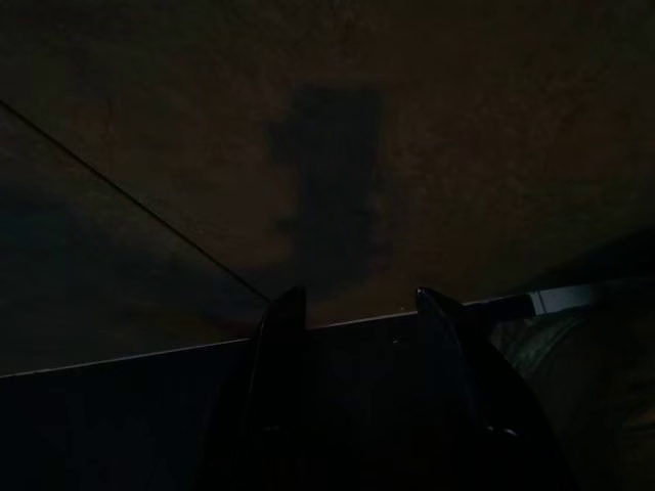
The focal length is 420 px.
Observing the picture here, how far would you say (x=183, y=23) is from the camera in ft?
0.540

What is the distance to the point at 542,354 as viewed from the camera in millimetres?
616

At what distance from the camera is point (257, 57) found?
18.4cm

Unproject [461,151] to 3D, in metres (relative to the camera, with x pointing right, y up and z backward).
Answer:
(0.087, 0.056, -0.267)

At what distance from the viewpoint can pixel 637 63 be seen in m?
0.213

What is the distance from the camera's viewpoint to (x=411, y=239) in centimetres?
39.2

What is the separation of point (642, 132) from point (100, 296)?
1.648 ft

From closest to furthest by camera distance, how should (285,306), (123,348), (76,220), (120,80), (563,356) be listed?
(285,306)
(120,80)
(76,220)
(563,356)
(123,348)

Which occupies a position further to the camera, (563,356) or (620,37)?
(563,356)

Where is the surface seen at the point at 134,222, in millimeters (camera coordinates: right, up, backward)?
(-143, 11, -305)

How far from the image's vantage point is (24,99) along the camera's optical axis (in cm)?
19.2

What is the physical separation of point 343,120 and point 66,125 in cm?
14.4

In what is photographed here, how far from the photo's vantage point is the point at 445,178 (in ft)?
0.970

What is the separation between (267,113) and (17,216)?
7.85 inches

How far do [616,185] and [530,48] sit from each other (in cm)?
20.4

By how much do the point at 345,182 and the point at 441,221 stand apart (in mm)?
119

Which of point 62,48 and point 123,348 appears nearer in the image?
point 62,48

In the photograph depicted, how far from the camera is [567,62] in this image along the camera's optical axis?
20.7cm

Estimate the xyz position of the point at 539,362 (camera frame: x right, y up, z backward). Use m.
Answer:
(0.320, -0.189, -0.612)

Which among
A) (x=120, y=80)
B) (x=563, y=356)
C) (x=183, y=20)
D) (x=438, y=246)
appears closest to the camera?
(x=183, y=20)

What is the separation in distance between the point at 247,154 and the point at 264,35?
0.274 ft

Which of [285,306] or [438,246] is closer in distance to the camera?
[285,306]

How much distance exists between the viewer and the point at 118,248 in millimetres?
340
